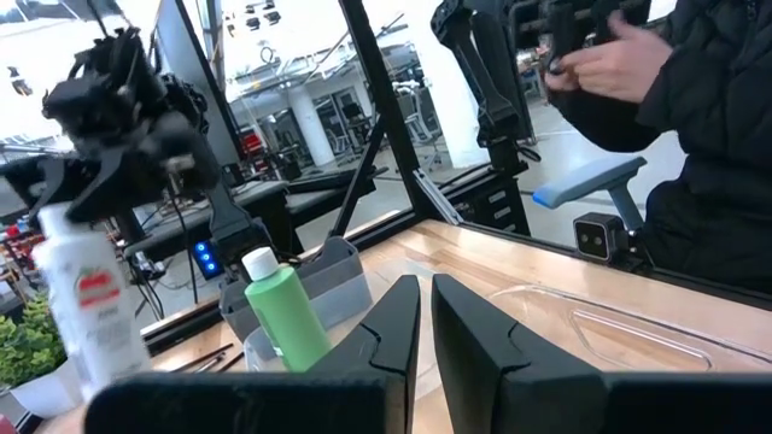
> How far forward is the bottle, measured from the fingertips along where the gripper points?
16.6 centimetres
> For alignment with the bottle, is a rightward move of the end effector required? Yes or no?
no
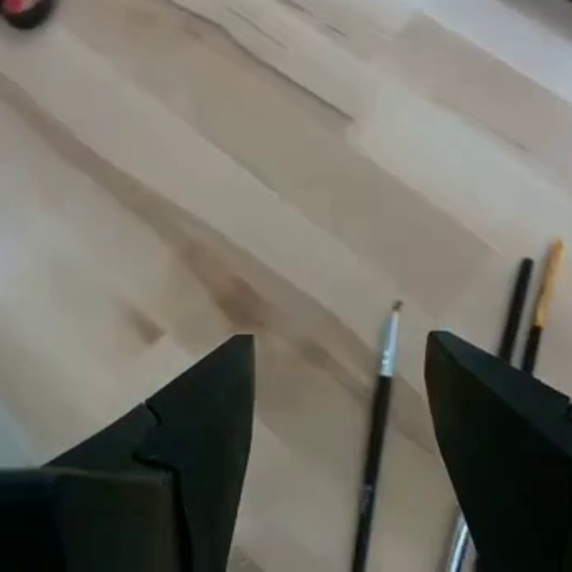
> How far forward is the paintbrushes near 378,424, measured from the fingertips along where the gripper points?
10.3 centimetres
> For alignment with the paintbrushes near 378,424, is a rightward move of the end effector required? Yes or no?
yes
